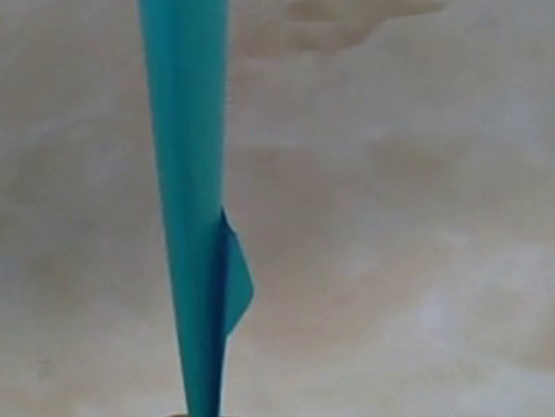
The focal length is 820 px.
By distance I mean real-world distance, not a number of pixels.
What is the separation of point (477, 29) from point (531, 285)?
74 mm

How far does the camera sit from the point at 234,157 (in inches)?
9.99

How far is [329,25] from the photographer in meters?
0.249

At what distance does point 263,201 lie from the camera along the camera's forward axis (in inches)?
9.88

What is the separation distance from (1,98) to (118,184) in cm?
5.5

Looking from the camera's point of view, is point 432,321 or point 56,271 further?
point 56,271

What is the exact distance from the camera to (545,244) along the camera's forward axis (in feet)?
0.762

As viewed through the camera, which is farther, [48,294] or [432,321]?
[48,294]

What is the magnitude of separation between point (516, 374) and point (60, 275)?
14.3cm

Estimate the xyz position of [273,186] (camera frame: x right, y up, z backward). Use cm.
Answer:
(-0.2, 0.7, -25.1)

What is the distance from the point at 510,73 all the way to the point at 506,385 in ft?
0.286

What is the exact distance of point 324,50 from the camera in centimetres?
24.9

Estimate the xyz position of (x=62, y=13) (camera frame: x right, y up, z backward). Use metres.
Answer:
(-0.074, 0.067, -0.270)

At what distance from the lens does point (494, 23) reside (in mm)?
238

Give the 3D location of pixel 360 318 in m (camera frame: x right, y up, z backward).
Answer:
(0.024, -0.032, -0.243)

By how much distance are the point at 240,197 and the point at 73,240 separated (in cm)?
5.9

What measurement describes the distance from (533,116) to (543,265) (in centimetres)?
4.2

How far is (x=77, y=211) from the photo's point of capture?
0.265m

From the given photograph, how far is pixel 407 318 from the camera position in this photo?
240mm

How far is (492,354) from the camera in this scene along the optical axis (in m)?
0.234
